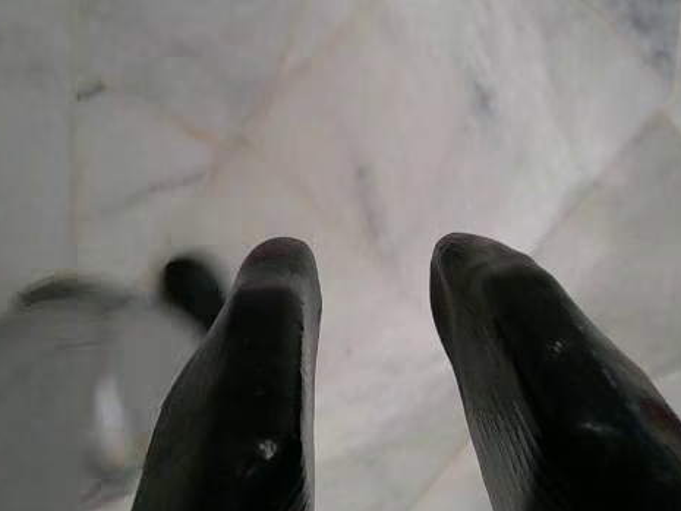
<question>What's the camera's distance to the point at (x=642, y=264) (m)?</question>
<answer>0.684 m</answer>
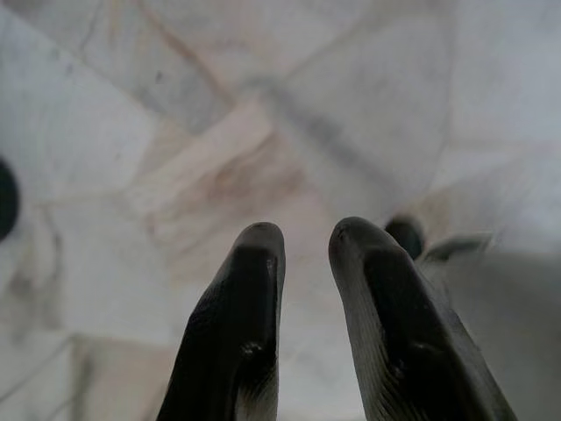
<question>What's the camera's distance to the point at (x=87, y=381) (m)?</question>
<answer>0.852 m</answer>
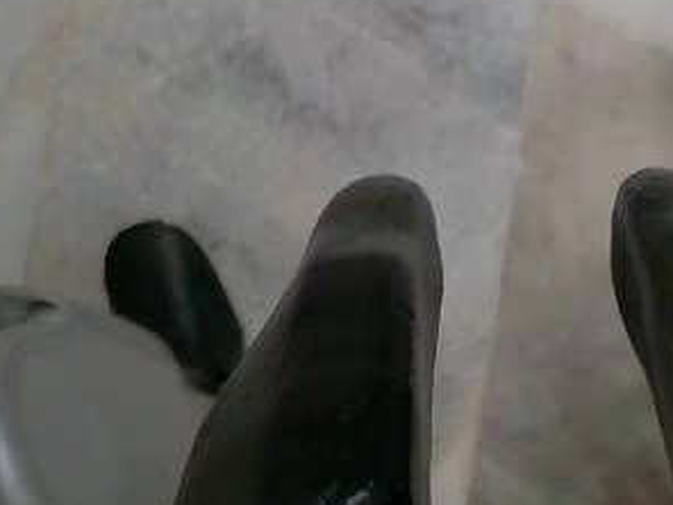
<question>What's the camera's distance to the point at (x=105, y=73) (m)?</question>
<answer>0.631 m</answer>
